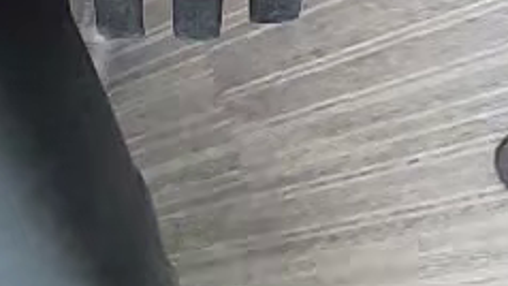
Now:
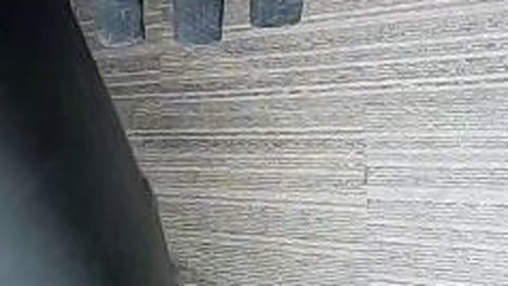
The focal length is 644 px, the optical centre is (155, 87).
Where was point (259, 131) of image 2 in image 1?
[379, 215]
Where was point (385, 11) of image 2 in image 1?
[490, 54]
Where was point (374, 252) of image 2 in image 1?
out of view
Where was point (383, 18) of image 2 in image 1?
[489, 61]
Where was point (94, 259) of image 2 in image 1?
on the gripper
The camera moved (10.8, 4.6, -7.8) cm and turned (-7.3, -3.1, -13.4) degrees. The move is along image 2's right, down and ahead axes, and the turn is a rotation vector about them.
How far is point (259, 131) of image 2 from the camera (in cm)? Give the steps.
Same point in image 1: (379, 215)
Lens distortion: small
Corrected for the turn = (379, 215) rotated by (7.3, 3.1, 13.4) degrees = (387, 186)
Shift in x = 387 - 259 = 128 px
Pixels from centre = 387 - 155 = 232 px
Depth = (focal length * move right - pixels from centre * move ahead) / shift = (644 * 10.8 - 232 * (-7.8)) / 128 = (6955.2 - (-1809.6)) / 128 = 8764.8 / 128 = 68.5 cm
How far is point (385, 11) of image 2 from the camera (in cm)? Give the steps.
Same point in image 1: (490, 54)
Lens distortion: small
Corrected for the turn = (490, 54) rotated by (7.3, 3.1, 13.4) degrees = (546, 56)
Shift in x = 546 - 385 = 161 px
Pixels from centre = 546 - 155 = 391 px
Depth = (focal length * move right - pixels from centre * move ahead) / shift = (644 * 10.8 - 391 * (-7.8)) / 161 = (6955.2 - (-3049.8)) / 161 = 10005 / 161 = 62.1 cm
